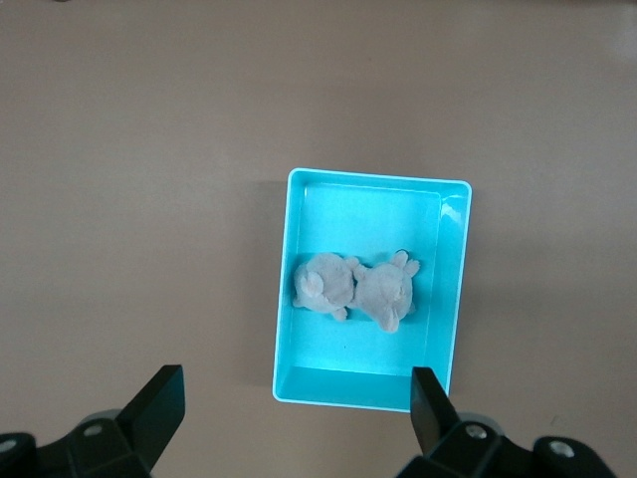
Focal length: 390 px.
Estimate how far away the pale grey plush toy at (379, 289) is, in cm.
57.1
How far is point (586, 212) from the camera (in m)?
0.604
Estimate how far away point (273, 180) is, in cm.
61.0
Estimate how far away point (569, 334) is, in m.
0.618
